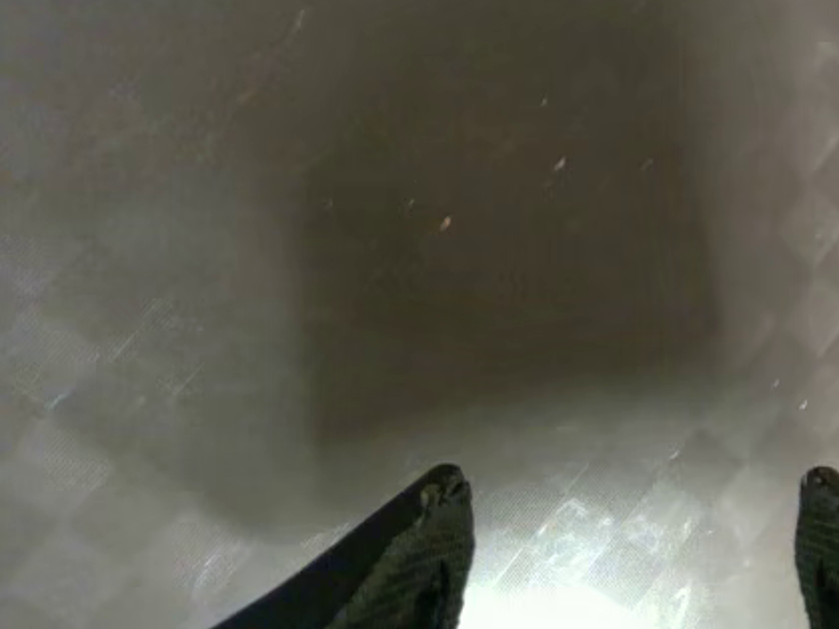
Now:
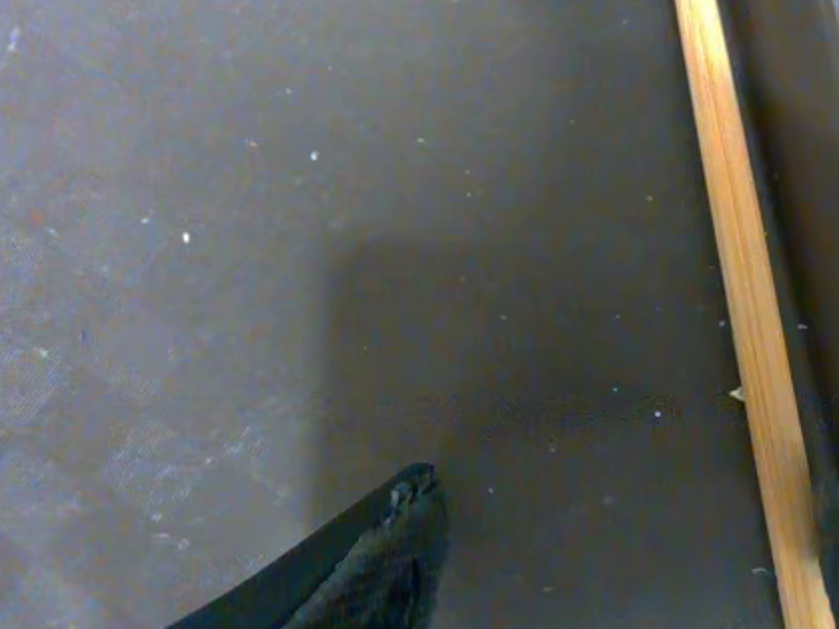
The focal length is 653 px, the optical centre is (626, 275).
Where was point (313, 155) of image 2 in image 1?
[547, 161]
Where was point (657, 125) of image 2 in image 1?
[823, 173]
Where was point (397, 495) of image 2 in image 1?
on the gripper
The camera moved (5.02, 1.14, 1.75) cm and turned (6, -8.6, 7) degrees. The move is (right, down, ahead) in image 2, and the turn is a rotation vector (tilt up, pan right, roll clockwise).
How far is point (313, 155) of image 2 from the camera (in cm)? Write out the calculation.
Match in image 1: (547, 161)
Lens distortion: small
With the camera's turn undone = (547, 161) rotated by (-6, 8.6, -7) degrees = (637, 235)
Shift in x = 637 - 313 = 324 px
Pixels from centre = 637 - 626 = 11 px
Depth = (focal length * move right - pixels from centre * move ahead) / shift = (653 * 5.02 - 11 * 1.75) / 324 = (3278.06 - 19.25) / 324 = 3258.81 / 324 = 10.1 cm
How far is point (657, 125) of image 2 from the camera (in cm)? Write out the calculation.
Match in image 1: (823, 173)
Lens distortion: small
With the camera's turn undone = (823, 173) rotated by (-6, 8.6, -7) degrees = (922, 208)
Shift in x = 922 - 657 = 265 px
Pixels from centre = 922 - 626 = 296 px
Depth = (focal length * move right - pixels from centre * move ahead) / shift = (653 * 5.02 - 296 * 1.75) / 265 = (3278.06 - 518) / 265 = 2760.06 / 265 = 10.4 cm
